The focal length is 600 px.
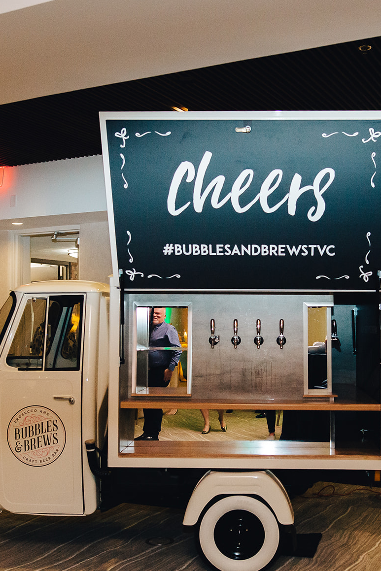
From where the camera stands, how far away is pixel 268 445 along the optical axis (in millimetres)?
4097

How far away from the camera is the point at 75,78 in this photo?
385 cm

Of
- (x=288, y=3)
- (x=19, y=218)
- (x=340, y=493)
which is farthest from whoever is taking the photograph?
(x=19, y=218)

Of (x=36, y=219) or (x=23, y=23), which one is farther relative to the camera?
(x=36, y=219)

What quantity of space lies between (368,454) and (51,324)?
88.7 inches

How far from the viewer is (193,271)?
12.2 ft

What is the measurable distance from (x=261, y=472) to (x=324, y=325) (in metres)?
1.04

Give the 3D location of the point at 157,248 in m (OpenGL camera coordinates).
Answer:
(-0.20, 0.23, -3.72)

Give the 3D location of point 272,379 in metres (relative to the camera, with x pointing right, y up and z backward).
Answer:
(0.55, -0.64, -4.03)

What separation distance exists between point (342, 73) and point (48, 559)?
4108 millimetres

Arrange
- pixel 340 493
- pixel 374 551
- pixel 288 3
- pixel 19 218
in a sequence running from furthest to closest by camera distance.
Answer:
pixel 19 218, pixel 340 493, pixel 374 551, pixel 288 3

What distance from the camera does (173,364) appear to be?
13.3 feet

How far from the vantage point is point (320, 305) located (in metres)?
3.96

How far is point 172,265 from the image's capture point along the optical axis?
3731 mm

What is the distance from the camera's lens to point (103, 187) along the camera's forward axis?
743cm

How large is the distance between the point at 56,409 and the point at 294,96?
3227 mm

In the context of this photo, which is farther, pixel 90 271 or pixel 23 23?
pixel 90 271

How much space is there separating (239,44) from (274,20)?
0.30 meters

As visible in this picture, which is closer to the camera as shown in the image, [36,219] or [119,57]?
[119,57]

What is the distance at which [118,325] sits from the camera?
12.5 feet

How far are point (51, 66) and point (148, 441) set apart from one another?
2545mm

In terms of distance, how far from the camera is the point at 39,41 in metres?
3.40

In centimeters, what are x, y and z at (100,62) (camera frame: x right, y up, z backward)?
(-54, 134, -363)
